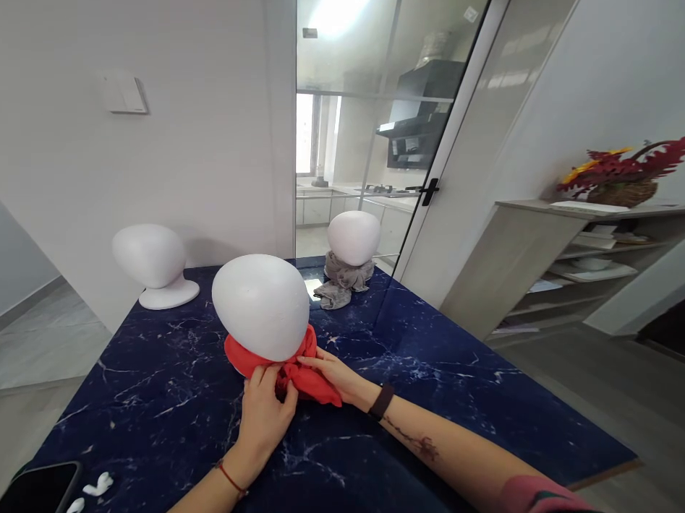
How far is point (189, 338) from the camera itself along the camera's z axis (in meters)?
0.454

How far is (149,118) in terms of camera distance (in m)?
0.463

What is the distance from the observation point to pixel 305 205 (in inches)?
125.10

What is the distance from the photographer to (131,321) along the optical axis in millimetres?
472

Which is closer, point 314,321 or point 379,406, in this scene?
point 379,406

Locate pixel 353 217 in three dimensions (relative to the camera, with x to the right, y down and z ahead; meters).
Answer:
(0.028, -0.156, 0.696)

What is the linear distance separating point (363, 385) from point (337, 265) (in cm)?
43.2

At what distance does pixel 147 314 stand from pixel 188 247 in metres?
0.297

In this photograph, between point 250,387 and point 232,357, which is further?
point 232,357

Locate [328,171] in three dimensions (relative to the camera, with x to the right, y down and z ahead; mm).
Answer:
(-202, -1534, 3084)

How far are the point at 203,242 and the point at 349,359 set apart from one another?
0.630m

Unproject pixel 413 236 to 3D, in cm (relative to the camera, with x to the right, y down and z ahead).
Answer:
(40.6, -15.7, 147.8)

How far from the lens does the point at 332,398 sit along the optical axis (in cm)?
34.9

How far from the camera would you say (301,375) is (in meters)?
0.354

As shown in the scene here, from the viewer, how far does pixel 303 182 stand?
2.989m

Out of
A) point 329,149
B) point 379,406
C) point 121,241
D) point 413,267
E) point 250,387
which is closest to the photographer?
point 250,387

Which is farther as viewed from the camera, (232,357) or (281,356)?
(232,357)

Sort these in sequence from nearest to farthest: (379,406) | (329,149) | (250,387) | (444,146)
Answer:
(250,387) < (379,406) < (444,146) < (329,149)

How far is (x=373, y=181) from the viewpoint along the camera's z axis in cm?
281.1

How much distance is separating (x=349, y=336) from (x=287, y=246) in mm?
508

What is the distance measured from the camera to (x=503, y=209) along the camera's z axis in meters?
1.211

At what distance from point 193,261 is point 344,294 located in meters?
0.540

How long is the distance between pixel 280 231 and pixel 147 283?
484 millimetres
